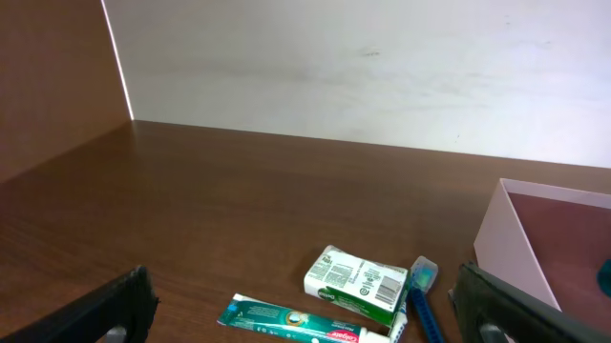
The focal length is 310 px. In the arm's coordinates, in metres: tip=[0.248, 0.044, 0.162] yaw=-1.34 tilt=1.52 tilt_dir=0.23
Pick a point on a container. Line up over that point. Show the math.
Container: at (496, 237)
Where the gripper would land: below the image
Error right in the image ~ 0.189 m
Error up in the image ~ 0.165 m
Image right, in the arm's axes = (cos(yaw), sin(yaw)) = (cos(-1.34), sin(-1.34)) = (0.229, -0.973)
Image up, in the arm's axes = (-sin(yaw), cos(yaw)) = (0.973, 0.229)
Move = error right * image right + error up * image up = 0.189 * (0.229, -0.973) + 0.165 * (0.973, 0.229) = (0.204, -0.146) m
Goal = tip + move = (0.248, 0.044) + (0.204, -0.146) = (0.452, -0.102) m
Distance to move = sqrt(0.204**2 + (-0.146)**2) = 0.251 m
Lined up before moving (within 0.02 m)? 0.251 >= 0.02, so no
